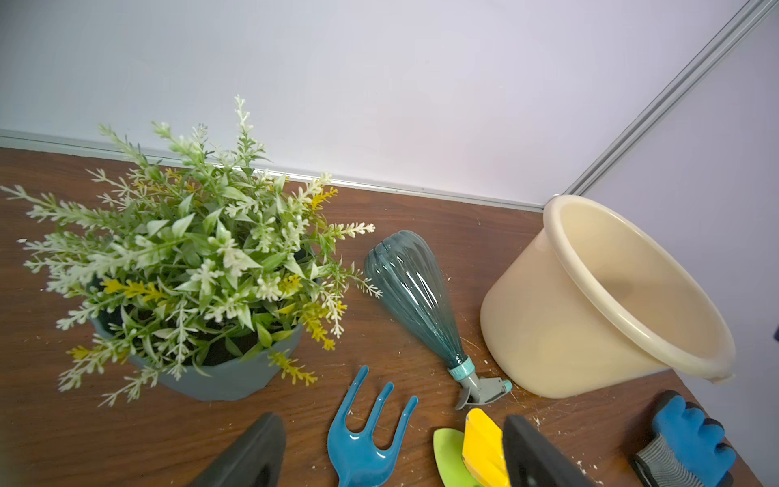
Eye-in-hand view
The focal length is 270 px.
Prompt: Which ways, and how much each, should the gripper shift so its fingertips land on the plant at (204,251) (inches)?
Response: 3 inches to the left, 1 inch up and 2 inches forward

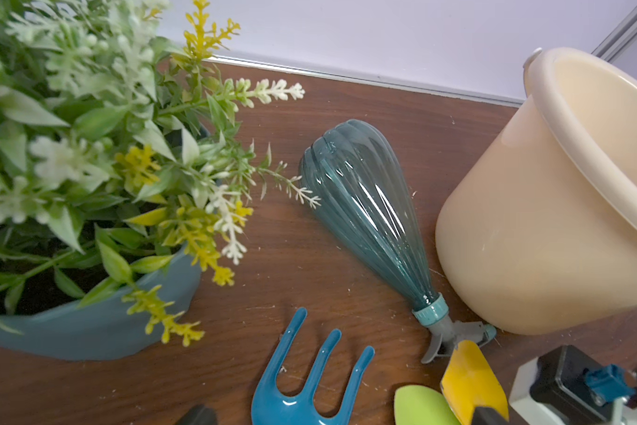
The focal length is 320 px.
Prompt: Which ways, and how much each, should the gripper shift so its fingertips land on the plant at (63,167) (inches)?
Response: 3 inches to the left, 3 inches up and 1 inch forward

